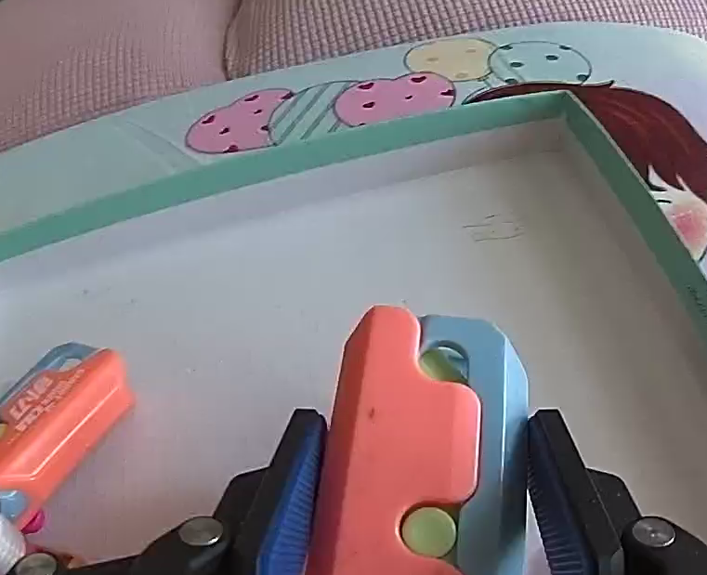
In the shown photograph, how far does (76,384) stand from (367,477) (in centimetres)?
11.3

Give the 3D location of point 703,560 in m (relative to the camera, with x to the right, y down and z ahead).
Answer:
(0.049, 0.040, 0.064)

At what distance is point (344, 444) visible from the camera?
108mm

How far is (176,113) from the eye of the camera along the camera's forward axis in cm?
31.9

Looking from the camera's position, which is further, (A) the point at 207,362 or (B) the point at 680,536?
(A) the point at 207,362

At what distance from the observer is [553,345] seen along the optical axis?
0.18 metres

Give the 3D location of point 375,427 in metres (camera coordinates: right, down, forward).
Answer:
(0.004, 0.027, 0.109)

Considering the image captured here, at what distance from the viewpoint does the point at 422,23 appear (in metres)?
0.38

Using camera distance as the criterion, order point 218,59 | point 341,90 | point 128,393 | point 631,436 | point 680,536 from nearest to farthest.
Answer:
point 680,536 < point 631,436 < point 128,393 < point 341,90 < point 218,59

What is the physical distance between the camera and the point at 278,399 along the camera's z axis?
0.605 feet

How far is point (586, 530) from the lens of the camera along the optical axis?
76mm

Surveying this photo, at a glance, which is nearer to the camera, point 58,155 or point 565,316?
point 565,316

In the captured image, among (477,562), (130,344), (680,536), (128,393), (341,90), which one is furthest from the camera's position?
(341,90)

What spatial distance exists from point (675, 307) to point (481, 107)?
4.27 inches

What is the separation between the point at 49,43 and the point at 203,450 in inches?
18.73

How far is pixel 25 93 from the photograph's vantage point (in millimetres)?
410

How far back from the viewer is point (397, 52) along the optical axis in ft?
1.07

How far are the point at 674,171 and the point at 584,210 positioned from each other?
0.05m

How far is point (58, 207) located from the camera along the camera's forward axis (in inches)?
10.97

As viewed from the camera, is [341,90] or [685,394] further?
[341,90]

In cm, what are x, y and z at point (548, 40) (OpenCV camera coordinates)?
(11.5, -15.0, 30.9)

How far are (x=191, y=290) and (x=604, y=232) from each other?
0.16 metres

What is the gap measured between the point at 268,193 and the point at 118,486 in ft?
0.42
